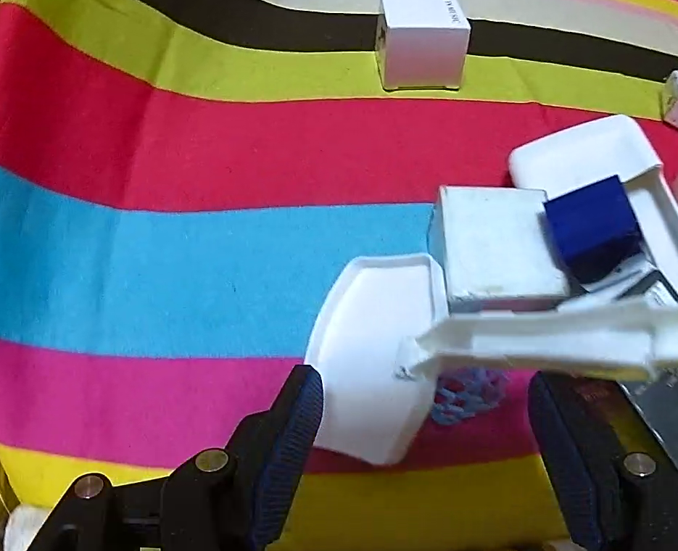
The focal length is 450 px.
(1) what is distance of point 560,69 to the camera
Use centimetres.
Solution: 22.3 centimetres
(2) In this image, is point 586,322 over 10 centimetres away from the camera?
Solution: no
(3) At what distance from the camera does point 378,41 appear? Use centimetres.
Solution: 20.9 centimetres
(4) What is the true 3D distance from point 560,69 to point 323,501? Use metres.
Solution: 0.257 metres
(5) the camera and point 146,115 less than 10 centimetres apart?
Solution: no
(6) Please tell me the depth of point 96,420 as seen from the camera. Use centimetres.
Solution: 14.5 centimetres
